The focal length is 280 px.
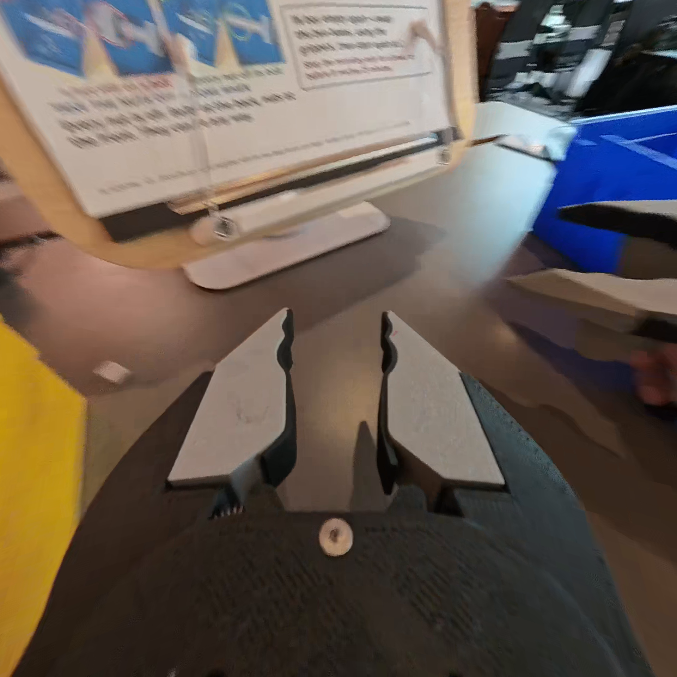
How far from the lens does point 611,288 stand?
13.9cm

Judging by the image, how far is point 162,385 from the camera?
0.674ft

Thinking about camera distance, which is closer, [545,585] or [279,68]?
[545,585]

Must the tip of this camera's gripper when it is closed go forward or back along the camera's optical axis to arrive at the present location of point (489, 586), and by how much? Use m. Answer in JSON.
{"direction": "back", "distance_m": 0.108}

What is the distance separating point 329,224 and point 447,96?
15.4 cm

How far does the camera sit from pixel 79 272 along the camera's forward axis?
0.276m

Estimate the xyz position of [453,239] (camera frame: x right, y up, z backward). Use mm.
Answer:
(131, 112, -322)

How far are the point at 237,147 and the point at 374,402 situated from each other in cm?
18.7

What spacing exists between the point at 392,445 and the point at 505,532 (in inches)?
1.05

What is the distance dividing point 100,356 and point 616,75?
7.219 ft

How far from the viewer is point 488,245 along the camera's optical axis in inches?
12.44

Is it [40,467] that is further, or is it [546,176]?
[546,176]

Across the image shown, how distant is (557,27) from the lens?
8.094ft

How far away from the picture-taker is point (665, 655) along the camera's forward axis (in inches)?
5.16

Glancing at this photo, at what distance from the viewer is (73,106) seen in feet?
0.446

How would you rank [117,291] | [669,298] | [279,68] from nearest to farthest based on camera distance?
[669,298]
[279,68]
[117,291]

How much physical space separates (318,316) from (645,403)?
253 mm

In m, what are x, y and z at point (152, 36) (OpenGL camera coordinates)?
(-0.094, 0.152, -0.143)

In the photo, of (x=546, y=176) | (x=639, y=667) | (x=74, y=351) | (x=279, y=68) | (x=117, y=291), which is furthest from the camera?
(x=546, y=176)

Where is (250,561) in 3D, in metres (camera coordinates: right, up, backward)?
(-0.015, -0.037, -0.047)

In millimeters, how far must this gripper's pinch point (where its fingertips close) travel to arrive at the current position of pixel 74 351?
218

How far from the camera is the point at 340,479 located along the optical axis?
172mm

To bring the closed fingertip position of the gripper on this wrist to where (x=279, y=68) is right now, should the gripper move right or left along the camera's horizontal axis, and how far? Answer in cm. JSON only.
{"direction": "left", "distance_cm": 3.6}

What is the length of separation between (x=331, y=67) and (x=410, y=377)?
219mm

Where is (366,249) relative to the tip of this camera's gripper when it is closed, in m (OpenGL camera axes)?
(0.030, 0.081, -0.156)

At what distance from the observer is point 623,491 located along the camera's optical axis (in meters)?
0.171

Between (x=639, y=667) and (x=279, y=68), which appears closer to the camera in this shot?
(x=639, y=667)
